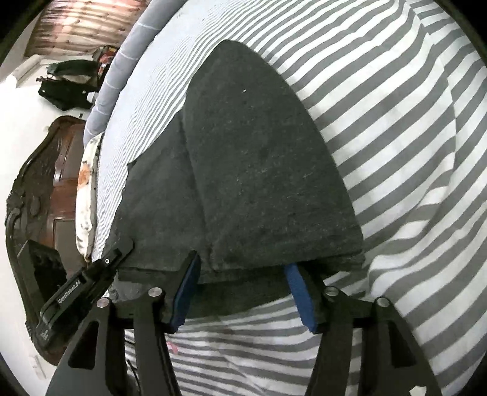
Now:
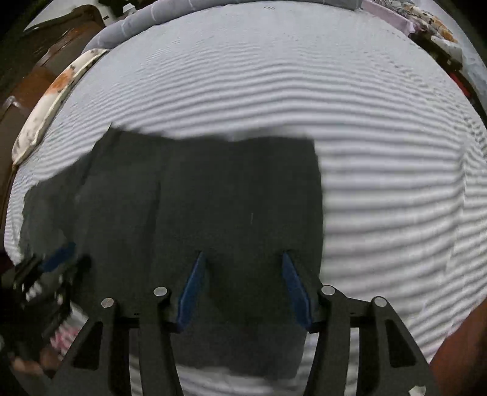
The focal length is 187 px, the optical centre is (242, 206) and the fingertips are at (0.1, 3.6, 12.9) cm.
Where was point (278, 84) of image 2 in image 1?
[205, 50]
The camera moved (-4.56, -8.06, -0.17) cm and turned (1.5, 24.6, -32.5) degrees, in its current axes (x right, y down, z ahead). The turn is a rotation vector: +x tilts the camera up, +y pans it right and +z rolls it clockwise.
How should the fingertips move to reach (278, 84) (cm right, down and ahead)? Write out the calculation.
Same point in image 1: (205, 50)
Lens distortion: too large to triangulate
Depth ≈ 18.1 cm
Right of the camera ≈ 4.1 cm
Down from the camera ≈ -14.1 cm
From the fingertips = (right, down, depth) - fingertips = (4.1, -14.1, 18.1) - (0.1, 3.6, 12.9) = (4.0, -17.7, 5.2) cm
Between the fingers? no
